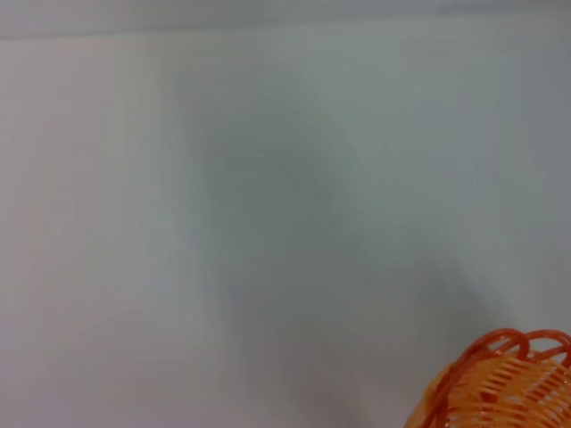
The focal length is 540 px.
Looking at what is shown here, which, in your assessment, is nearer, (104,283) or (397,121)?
(104,283)

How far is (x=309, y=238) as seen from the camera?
33.6cm

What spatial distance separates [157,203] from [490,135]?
0.282 m

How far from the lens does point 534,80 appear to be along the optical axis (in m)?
0.498

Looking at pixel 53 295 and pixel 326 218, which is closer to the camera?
pixel 53 295

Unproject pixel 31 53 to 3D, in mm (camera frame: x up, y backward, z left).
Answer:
(93, -311, 140)

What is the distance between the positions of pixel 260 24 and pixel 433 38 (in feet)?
0.528

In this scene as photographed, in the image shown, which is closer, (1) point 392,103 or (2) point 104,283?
(2) point 104,283

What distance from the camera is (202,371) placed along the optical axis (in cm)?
27.8

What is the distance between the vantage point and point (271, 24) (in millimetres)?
394

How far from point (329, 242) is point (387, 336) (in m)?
0.067

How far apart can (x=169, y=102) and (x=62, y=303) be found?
0.138 meters

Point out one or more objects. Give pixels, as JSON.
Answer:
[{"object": "basket", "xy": [502, 382]}]

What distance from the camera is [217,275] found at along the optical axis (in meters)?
0.302

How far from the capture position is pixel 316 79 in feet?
1.283

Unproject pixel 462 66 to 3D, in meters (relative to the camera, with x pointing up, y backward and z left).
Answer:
(0.127, -0.464, -0.155)

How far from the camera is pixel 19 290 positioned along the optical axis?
259 mm

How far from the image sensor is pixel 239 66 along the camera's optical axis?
0.368 m
